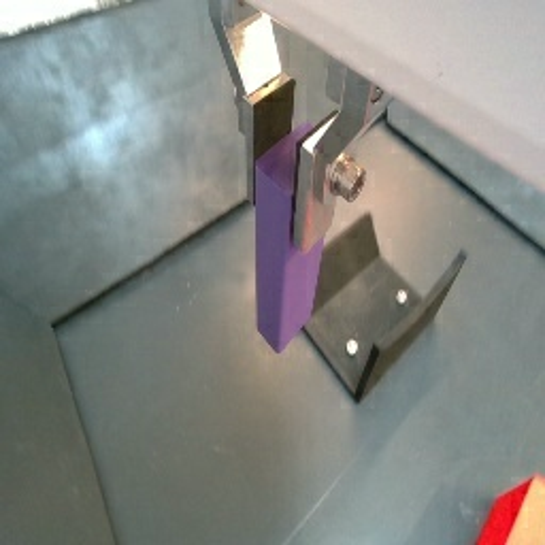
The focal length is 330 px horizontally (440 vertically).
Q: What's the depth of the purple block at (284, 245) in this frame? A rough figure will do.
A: around 6in
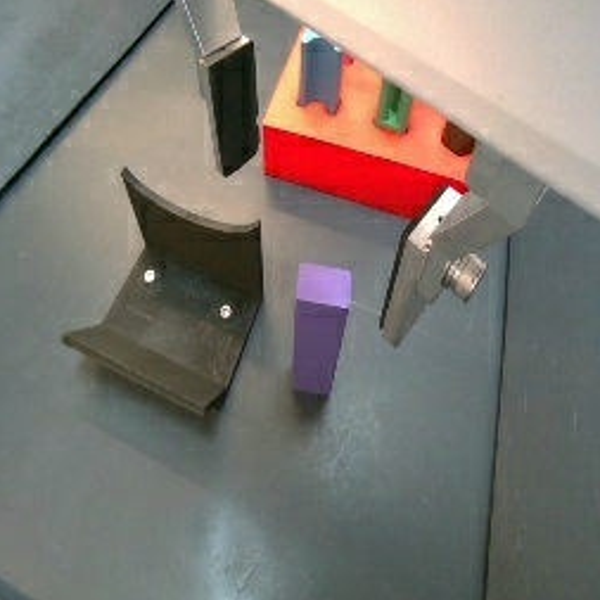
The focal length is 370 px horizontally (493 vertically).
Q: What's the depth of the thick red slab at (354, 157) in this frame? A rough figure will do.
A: around 14in
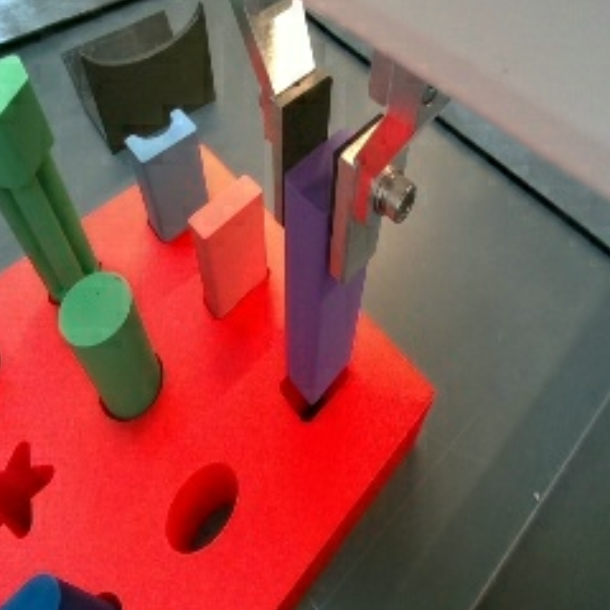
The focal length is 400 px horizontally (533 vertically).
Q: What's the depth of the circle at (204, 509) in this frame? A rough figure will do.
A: around 8in
